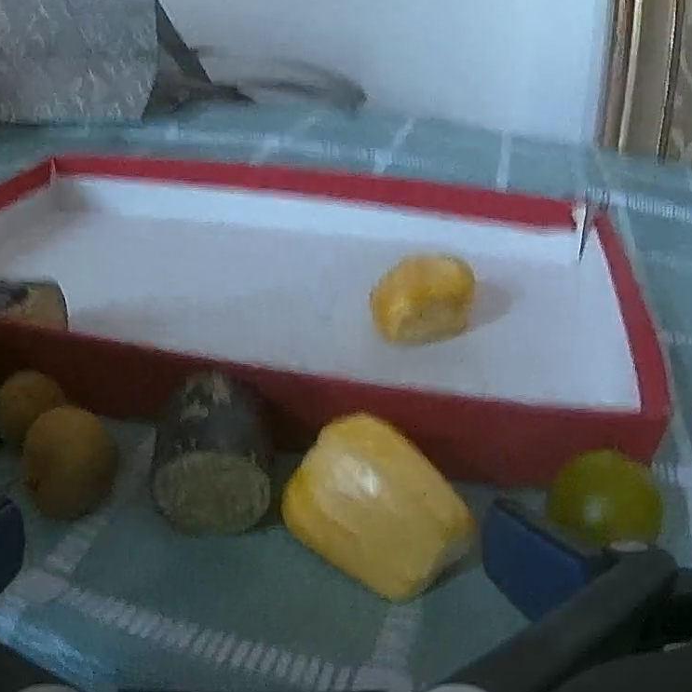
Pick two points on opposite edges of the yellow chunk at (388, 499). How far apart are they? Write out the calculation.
Actual size ≈ 3.7 cm
Edges: (339, 568), (421, 454)
Size in the image = √((421 - 339)² + (568 - 454)²) = 140 px
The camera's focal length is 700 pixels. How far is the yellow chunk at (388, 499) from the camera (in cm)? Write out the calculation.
Distance = focal length × actual size / size in the image = 700 × 3.7 / 140 = 18.5 cm
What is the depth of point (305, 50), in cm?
81.6
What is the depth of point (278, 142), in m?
0.55
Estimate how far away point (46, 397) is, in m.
0.21
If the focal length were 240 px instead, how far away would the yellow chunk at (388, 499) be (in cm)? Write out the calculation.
Distance = focal length × actual size / size in the image = 240 × 3.7 / 140 = 6.3 cm
